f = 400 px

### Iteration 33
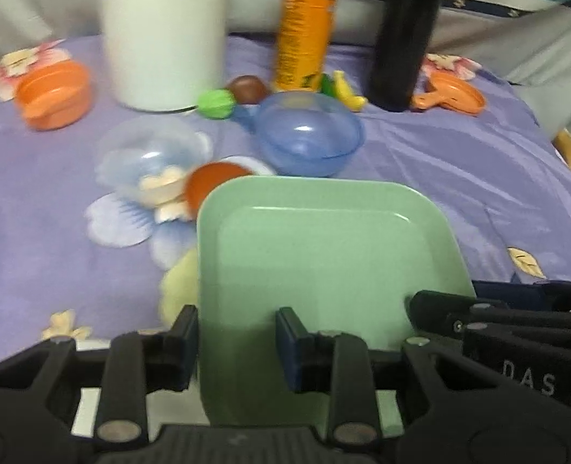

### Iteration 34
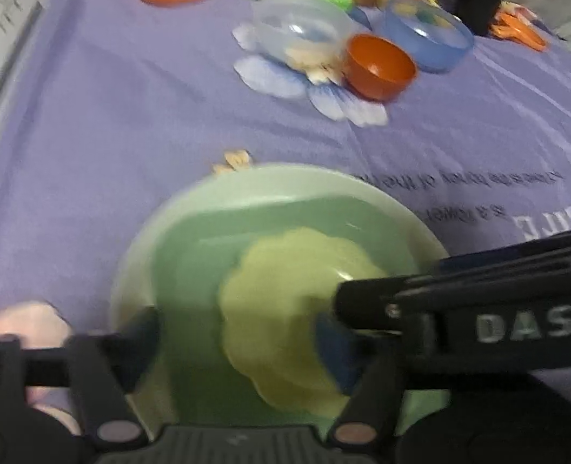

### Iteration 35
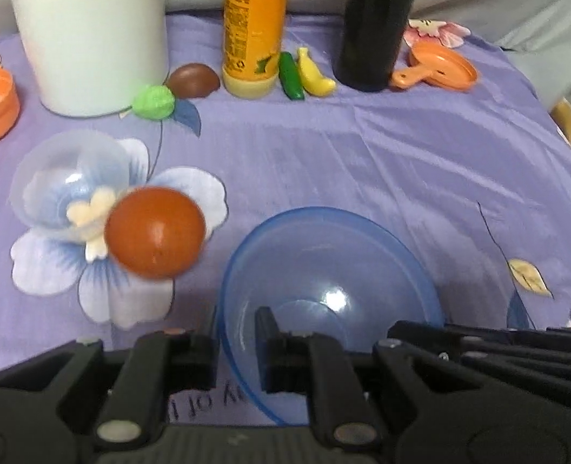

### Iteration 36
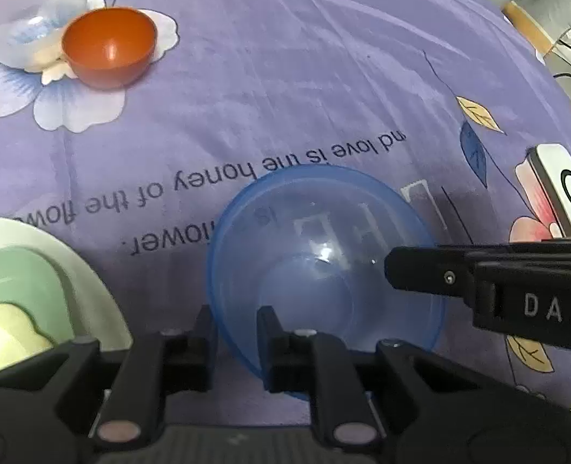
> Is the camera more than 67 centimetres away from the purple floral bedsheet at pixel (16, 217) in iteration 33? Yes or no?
No
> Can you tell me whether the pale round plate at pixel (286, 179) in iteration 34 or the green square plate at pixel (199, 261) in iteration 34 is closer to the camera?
The green square plate
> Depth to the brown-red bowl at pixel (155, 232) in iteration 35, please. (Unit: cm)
About 23.5 centimetres
